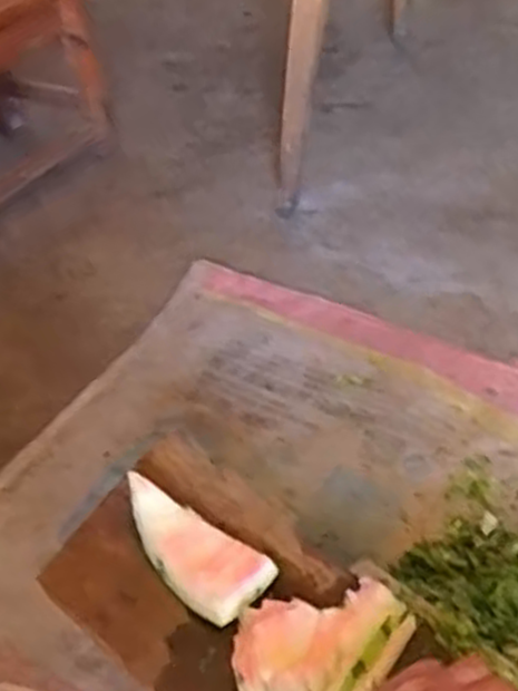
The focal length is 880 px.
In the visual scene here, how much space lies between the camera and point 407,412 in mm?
1066

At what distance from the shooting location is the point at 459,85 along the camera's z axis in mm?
1659

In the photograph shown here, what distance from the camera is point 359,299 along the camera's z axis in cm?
125.5

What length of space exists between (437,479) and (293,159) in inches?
21.44

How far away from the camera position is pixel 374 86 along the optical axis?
1734 millimetres

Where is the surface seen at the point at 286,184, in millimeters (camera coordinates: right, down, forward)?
(43, -245, 1315)

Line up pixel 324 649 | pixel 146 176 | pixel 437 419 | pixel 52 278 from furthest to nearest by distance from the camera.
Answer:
pixel 146 176
pixel 52 278
pixel 437 419
pixel 324 649

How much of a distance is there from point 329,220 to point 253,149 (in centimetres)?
25.7

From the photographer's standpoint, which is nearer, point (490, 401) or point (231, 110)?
point (490, 401)

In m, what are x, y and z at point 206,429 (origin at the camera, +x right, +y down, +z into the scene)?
(-0.061, 0.097, 1.059)

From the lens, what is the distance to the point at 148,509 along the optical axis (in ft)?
2.212

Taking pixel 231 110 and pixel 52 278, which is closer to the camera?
pixel 52 278

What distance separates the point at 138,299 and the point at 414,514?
21.51 inches

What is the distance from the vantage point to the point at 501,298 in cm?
122.2

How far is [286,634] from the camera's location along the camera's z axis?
1.970ft

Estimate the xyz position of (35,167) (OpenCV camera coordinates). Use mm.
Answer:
(-381, -304, 1484)

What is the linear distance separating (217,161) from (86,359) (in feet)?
1.765

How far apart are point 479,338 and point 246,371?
305 millimetres

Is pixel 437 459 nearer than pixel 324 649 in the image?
No

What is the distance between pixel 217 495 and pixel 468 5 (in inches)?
60.17

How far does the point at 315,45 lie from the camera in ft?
3.952

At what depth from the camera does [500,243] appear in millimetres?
1285

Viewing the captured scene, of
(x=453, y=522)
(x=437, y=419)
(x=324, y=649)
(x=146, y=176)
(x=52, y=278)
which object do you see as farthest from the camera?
(x=146, y=176)
